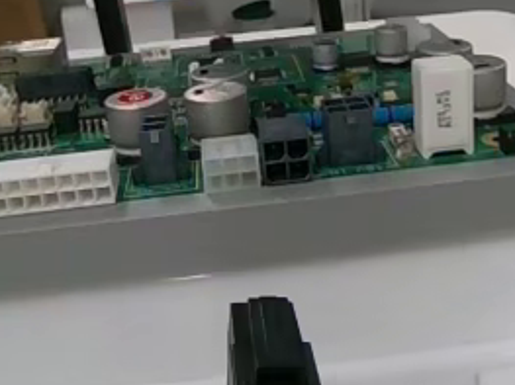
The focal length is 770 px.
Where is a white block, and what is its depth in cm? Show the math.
Pixel: (443, 96)
Edges: (442, 55), (442, 151)
Size in the image = 151 - 55 = 96 px
True size: about 2.5 cm
Depth = focal length * true size / size in the image = 770 * 2.5 / 96 = 20.1 cm
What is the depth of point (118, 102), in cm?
21.7
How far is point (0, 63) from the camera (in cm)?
29.9
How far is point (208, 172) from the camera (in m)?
0.190
